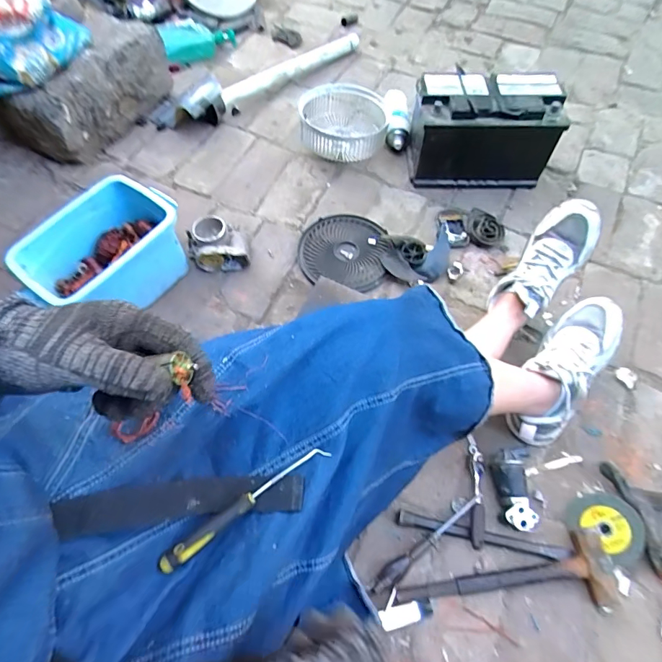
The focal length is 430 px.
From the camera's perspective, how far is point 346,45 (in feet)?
4.120

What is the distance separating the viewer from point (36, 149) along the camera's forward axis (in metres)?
1.075

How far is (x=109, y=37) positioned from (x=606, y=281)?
4.136 ft

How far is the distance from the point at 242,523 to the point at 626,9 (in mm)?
1613

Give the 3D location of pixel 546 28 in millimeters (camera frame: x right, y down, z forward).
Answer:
(581, -817, 1155)

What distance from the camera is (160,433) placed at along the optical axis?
390 millimetres

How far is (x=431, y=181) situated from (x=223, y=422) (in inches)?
32.34

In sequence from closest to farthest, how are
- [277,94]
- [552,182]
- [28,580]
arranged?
[28,580] < [552,182] < [277,94]

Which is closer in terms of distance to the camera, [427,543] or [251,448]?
[251,448]

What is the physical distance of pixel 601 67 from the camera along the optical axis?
1.113 m

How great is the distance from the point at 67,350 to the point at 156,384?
53 millimetres

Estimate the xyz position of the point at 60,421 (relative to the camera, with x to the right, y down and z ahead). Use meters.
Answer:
(-0.242, 0.081, 0.383)

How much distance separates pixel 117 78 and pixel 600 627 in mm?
1434

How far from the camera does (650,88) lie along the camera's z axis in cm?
109.2

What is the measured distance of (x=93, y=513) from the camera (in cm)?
32.9

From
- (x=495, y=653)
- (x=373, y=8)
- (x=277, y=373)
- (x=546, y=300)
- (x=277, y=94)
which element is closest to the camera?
(x=277, y=373)

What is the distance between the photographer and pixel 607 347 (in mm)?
671

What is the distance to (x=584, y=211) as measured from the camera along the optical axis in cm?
66.2

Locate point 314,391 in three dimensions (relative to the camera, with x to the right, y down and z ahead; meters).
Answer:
(-0.016, 0.058, 0.409)

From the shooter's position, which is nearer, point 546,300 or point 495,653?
point 495,653

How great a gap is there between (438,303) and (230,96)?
3.142 feet

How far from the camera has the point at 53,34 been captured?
0.934 metres
